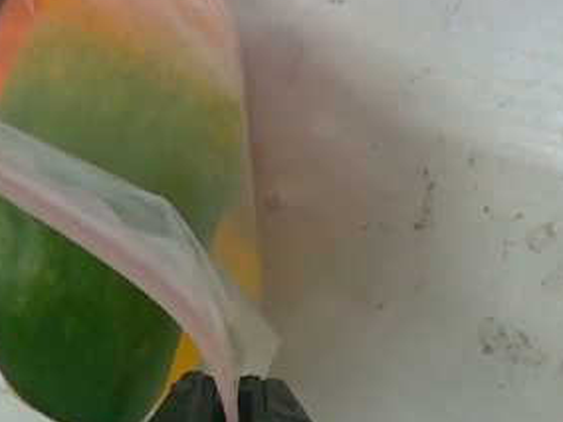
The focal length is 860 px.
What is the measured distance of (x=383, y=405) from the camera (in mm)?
275

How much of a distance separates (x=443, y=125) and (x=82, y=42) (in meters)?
0.12

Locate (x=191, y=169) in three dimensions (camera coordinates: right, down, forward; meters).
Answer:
(-0.022, -0.010, 0.214)

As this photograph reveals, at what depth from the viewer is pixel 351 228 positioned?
0.953ft

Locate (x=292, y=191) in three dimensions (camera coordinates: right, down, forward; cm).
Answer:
(0.4, -0.6, 30.7)

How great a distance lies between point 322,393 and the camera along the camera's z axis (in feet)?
0.95

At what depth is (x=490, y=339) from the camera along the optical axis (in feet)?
0.84

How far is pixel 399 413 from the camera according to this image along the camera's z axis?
271mm

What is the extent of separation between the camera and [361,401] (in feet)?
0.92

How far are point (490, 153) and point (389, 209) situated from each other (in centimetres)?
3.8

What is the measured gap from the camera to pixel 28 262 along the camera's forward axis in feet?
0.59

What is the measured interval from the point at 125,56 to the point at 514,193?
0.12 m

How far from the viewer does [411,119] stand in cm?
28.2

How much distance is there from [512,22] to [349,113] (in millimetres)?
61

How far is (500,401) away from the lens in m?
0.25

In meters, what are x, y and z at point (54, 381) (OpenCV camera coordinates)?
(-0.050, 0.037, 0.184)
